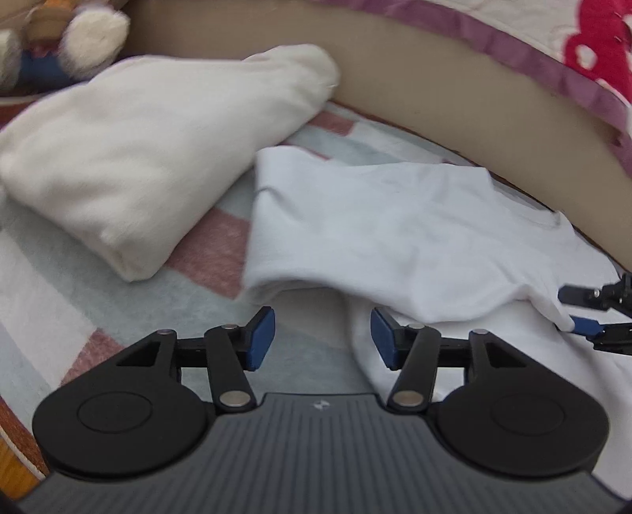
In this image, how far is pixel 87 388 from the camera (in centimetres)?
5.1

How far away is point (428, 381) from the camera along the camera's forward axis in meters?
0.07

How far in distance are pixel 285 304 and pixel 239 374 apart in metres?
0.12

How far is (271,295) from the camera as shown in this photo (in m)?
0.18

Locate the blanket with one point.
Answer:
(47, 301)

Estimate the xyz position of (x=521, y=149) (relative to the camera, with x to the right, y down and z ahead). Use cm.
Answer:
(31.3, -15.4, 36.7)

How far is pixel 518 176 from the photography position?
0.40 m

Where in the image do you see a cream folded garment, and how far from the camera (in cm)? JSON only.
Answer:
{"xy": [138, 158], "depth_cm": 15.1}

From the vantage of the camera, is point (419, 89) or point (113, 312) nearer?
point (113, 312)

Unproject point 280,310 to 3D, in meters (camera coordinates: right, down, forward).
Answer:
(-0.026, 0.040, 0.184)

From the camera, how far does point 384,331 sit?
0.12 meters

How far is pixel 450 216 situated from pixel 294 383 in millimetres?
206

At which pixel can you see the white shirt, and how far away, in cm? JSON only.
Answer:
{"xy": [395, 229], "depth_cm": 22.8}

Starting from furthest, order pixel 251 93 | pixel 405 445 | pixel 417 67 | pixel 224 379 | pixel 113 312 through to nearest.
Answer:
1. pixel 417 67
2. pixel 251 93
3. pixel 113 312
4. pixel 224 379
5. pixel 405 445

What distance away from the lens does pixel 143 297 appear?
0.539ft

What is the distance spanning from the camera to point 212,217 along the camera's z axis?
221mm

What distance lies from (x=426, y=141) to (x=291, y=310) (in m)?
0.35

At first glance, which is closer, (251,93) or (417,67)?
(251,93)

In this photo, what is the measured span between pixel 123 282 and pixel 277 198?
0.12 meters

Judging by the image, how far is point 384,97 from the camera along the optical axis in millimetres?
404
